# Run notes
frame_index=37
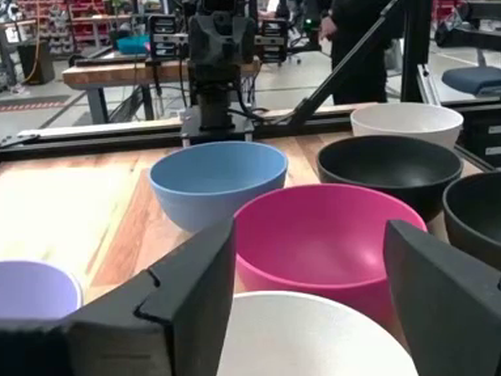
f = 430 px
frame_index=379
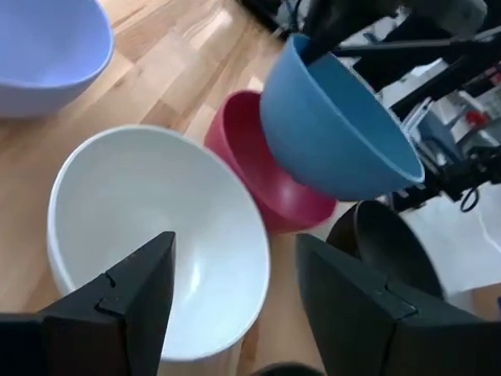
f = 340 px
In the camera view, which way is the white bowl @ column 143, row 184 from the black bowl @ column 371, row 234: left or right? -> Left
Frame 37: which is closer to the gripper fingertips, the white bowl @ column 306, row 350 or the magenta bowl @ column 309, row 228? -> The white bowl
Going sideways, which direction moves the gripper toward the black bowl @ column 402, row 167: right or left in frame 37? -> Right
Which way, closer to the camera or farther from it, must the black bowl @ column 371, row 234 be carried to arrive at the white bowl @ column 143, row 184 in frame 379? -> Closer
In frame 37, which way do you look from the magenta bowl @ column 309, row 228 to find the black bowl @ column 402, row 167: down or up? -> Up
